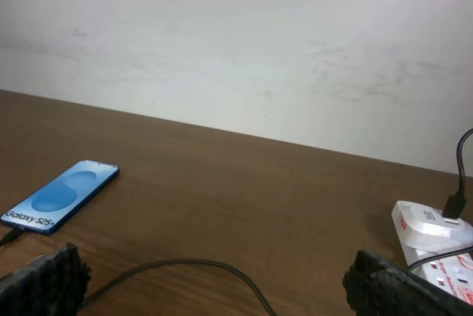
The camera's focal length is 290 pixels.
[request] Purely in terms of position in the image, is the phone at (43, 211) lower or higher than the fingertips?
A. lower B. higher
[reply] B
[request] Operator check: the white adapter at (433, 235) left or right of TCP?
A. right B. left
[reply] A
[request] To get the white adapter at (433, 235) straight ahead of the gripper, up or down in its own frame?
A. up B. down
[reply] B
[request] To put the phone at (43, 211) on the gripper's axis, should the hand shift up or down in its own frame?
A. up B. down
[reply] B
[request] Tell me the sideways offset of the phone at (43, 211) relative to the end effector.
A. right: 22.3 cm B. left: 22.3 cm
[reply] B
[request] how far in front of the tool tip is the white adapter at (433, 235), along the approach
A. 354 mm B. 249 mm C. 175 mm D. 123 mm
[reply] C
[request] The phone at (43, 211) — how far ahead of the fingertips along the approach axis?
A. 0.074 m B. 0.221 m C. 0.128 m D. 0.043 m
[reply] B
